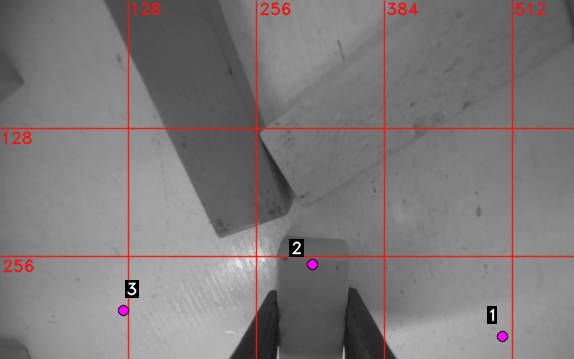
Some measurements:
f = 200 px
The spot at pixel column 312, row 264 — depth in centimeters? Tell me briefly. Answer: The camera is 7.7 centimetres from the spot at pixel column 312, row 264.
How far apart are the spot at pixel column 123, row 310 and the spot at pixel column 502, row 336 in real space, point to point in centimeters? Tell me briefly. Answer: roughly 18.3 centimetres
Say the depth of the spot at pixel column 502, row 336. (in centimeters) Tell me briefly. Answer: Roughly 9.2 centimetres from the viewpoint.
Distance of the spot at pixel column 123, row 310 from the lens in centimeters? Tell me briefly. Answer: It's 10.2 centimetres away.
